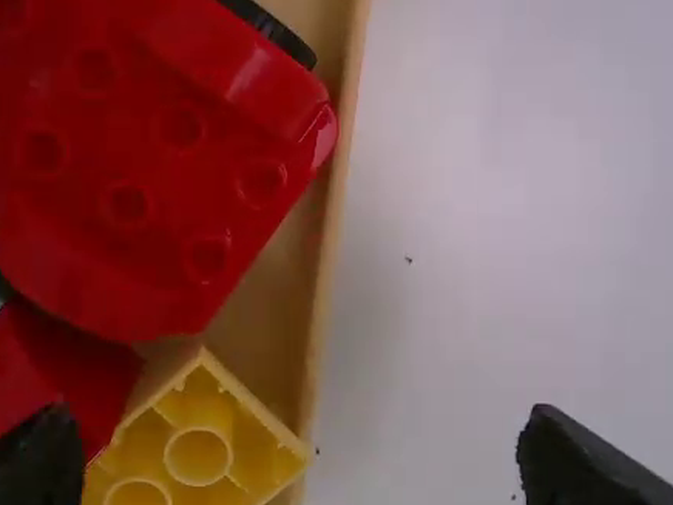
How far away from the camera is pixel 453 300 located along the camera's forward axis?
0.465 feet

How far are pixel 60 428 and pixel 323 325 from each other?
0.055 metres

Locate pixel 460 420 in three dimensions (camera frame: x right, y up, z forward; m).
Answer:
(0.030, -0.041, 0.151)

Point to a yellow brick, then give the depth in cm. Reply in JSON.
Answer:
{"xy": [190, 465], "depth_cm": 11.5}

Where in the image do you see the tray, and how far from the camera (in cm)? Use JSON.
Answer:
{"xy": [344, 130], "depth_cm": 11.4}

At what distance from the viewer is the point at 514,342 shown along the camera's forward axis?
0.482 ft

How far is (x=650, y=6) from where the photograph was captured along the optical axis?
129 millimetres

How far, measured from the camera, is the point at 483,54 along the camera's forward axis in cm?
12.7

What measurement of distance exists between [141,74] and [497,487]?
0.131m

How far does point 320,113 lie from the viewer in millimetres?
100

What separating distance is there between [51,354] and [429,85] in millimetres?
91

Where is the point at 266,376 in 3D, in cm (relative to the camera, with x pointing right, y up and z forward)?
(-1.6, -2.8, 13.6)

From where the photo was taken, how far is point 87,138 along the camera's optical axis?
0.095m

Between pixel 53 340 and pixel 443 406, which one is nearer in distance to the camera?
pixel 53 340

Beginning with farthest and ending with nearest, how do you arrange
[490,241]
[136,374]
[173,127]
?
[490,241]
[136,374]
[173,127]

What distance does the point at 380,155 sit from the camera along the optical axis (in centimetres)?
13.0

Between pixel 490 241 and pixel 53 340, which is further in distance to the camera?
pixel 490 241

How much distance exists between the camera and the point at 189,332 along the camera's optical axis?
10.6 centimetres

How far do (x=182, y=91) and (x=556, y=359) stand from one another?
0.355 ft
